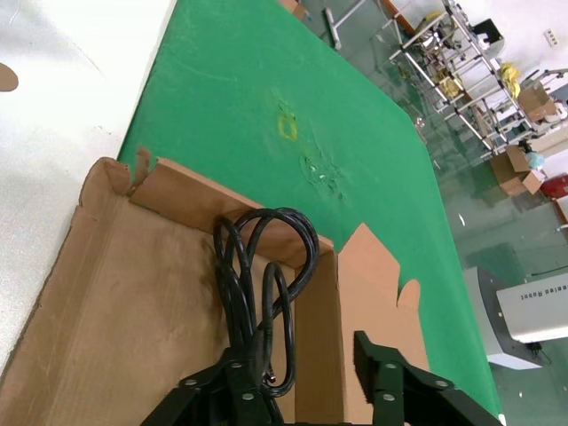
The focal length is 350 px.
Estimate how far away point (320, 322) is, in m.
0.303
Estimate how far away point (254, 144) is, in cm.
39.7
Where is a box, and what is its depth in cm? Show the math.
Location: (516, 177)
Edges: (502, 153), (524, 191)
Size in pixels = √((524 - 502)² + (191 - 153)²) = 44 px
Real size ≈ 60.6 cm
Depth = focal length × real size / size in pixels = 350 × 60.6 / 44 = 482.0 cm
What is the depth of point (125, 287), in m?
0.234
